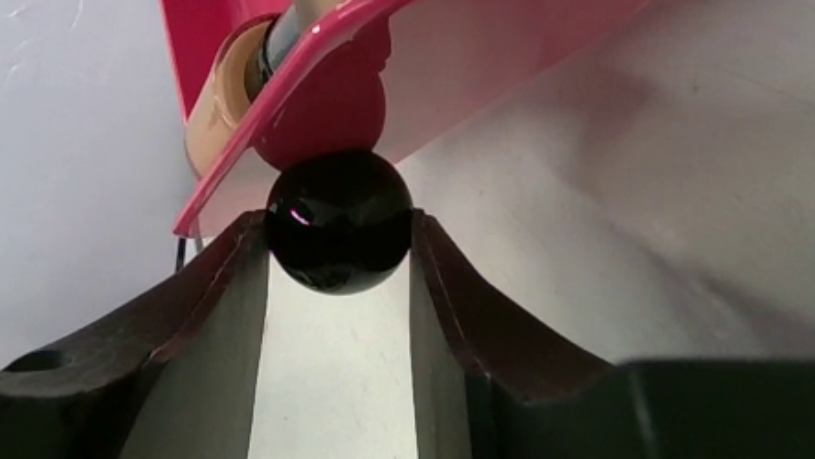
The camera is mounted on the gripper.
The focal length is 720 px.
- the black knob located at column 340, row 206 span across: 2.8 centimeters
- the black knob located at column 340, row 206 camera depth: 13.6 centimeters
